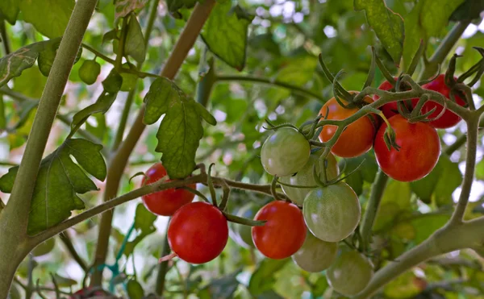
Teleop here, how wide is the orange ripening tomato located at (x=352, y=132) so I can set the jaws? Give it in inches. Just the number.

1.1

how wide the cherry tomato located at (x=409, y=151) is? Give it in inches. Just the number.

1.1

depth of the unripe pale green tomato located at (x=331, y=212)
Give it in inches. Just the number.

12.5

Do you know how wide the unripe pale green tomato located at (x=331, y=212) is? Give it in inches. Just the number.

1.0

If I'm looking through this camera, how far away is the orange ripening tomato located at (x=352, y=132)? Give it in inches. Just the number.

13.2

